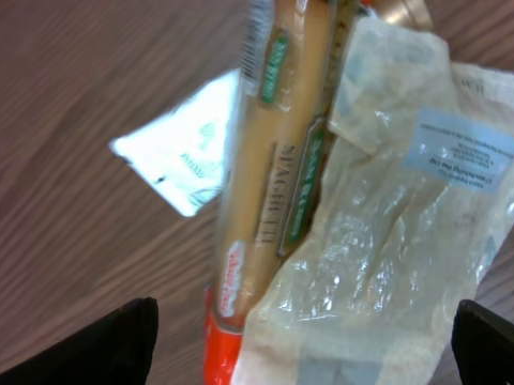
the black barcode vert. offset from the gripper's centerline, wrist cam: Up by 8 centimeters.
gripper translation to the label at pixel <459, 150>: Right by 8 centimeters, up by 2 centimeters, forward by 10 centimeters.
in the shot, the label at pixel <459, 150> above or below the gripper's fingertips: Above.
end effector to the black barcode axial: 10 centimeters.
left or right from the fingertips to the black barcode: Left.
